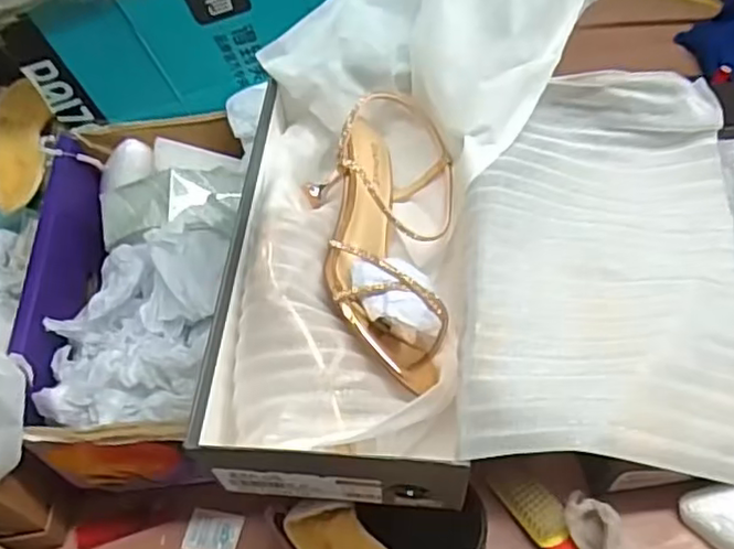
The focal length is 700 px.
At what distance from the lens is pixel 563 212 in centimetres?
44.7

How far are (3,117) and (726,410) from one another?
0.716 meters

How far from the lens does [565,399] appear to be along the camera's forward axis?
14.30 inches

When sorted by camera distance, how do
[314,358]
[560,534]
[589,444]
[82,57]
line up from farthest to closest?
[82,57] > [560,534] > [314,358] > [589,444]

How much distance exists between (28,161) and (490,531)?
1.803 feet

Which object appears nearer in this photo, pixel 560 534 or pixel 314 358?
pixel 314 358

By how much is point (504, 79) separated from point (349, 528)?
0.357m

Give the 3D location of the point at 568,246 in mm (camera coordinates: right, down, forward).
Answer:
(123, -17, 428)

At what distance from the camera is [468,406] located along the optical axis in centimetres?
37.9

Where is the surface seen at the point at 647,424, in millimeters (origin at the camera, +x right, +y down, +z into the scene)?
(145, 78, 358)

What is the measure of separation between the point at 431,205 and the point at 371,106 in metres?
0.088

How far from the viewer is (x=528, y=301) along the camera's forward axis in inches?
16.27

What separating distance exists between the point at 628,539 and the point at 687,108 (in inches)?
13.01

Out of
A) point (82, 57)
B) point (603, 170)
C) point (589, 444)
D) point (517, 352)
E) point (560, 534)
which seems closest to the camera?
point (589, 444)

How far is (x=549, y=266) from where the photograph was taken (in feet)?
1.386

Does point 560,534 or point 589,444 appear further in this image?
point 560,534

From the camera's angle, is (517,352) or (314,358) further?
(314,358)

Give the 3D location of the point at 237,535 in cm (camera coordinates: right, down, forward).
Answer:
(-10.7, 21.7, 57.9)

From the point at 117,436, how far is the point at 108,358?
0.058 metres

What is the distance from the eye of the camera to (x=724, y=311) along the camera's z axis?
0.397 meters

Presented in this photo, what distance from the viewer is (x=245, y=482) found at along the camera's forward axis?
42.5 centimetres

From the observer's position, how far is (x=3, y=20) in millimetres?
578

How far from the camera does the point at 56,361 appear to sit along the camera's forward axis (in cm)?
55.1
